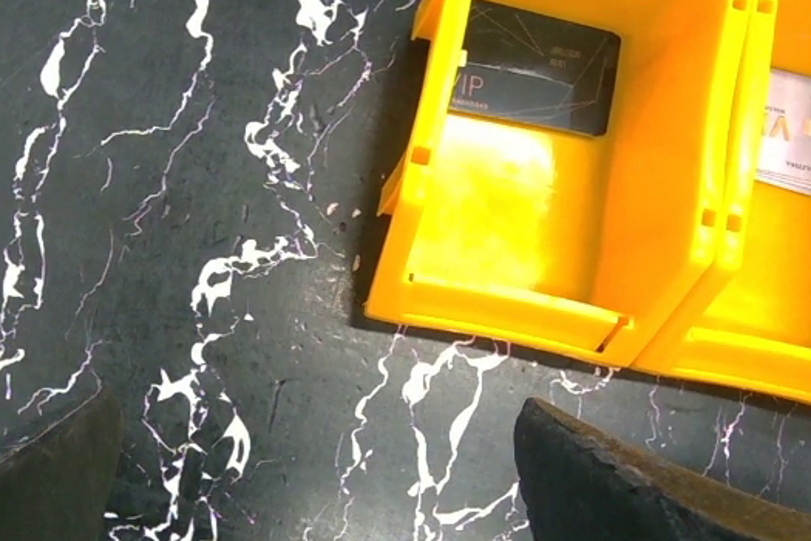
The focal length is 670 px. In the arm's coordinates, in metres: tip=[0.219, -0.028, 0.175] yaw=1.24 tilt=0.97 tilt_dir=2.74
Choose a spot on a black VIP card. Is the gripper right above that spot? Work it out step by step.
Black VIP card: pixel (538, 76)
Spot straight below the gripper: (285, 399)
Gap right in the picture ≈ 0.122 m
Gap up in the picture ≈ 0.157 m
Picture right, in the arm's axes = (cos(yaw), sin(yaw)) = (cos(1.24), sin(1.24)) = (0.325, 0.946)
Picture up, in the arm's axes = (-sin(yaw), cos(yaw)) = (-0.946, 0.325)
Move = gap right × picture right + gap up × picture up = 0.122 × (0.325, 0.946) + 0.157 × (-0.946, 0.325) = (-0.109, 0.166) m
New position = tip + move = (0.219, -0.028) + (-0.109, 0.166) = (0.110, 0.138) m
Length of the move = √((-0.109)² + 0.166²) = 0.199 m
Lined up (within 0.02 m)? 0.199 ≥ 0.02, so no
